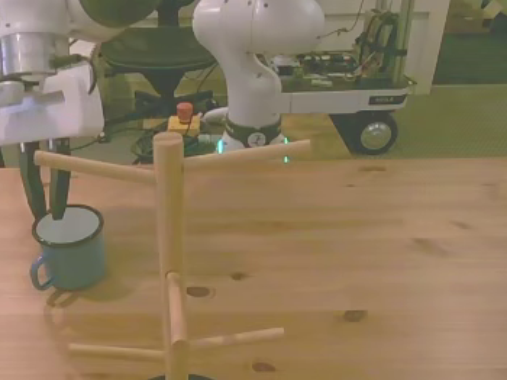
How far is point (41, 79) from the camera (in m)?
0.679
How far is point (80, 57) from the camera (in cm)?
65.3
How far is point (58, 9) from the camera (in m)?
0.690
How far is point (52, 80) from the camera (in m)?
0.666
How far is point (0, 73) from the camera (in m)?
0.692
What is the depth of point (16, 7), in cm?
66.7
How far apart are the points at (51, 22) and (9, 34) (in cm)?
5.1
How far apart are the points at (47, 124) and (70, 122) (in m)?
0.042
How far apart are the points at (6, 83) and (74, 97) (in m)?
0.126
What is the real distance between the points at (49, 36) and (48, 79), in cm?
5.1
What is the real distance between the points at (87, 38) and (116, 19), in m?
0.114
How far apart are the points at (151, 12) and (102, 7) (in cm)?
6.0
